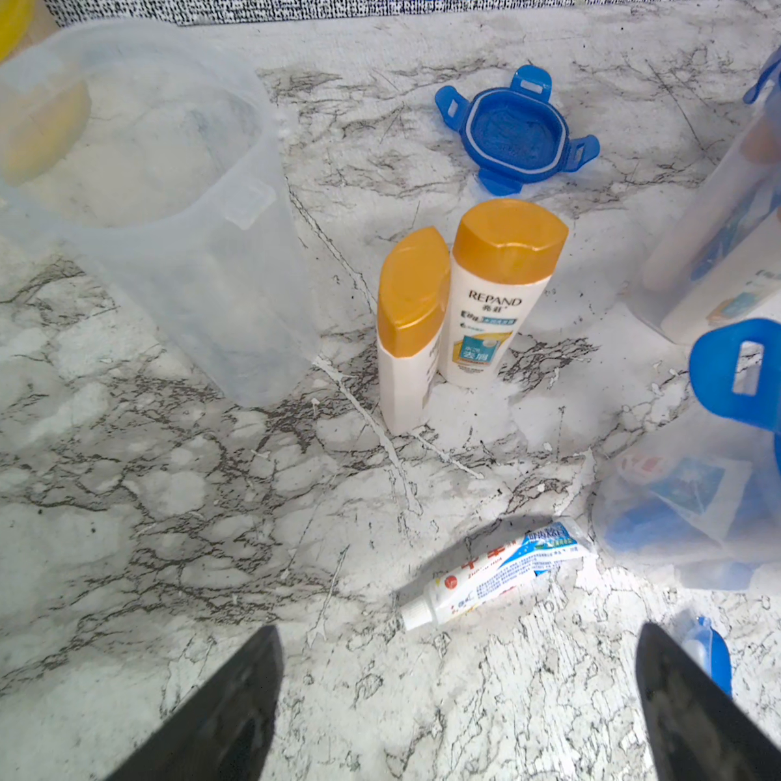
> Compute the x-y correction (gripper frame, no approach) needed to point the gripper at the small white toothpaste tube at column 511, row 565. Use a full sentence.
The in-plane displacement from the gripper axis to the small white toothpaste tube at column 511, row 565 amounts to 31mm to the right and 80mm down.
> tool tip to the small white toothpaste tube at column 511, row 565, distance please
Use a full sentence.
Distance from the claw tips to the small white toothpaste tube at column 511, row 565 is estimated at 129mm.
